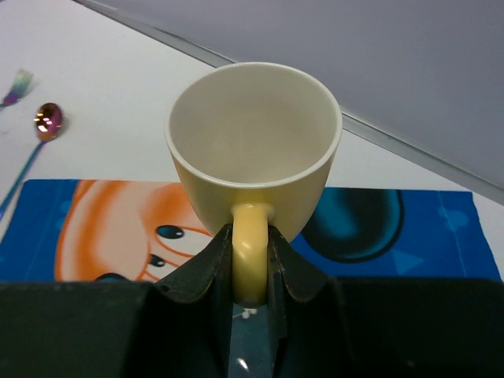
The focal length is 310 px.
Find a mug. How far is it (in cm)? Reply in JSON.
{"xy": [254, 129], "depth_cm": 18.5}
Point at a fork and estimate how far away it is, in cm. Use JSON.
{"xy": [20, 86], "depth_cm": 47.2}
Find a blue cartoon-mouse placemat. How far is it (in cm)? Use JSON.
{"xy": [88, 230], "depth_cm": 35.7}
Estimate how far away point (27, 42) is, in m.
0.53
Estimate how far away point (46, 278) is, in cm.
32.6
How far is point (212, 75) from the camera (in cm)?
15.7
